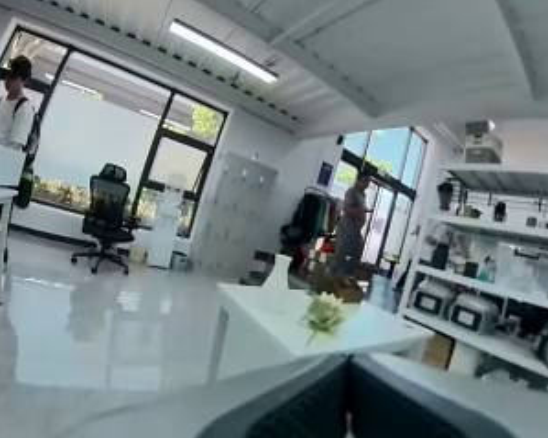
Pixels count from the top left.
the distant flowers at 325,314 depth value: 0.9 metres
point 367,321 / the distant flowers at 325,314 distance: 0.3 metres
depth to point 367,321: 1.1 metres
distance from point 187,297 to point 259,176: 2.1 metres
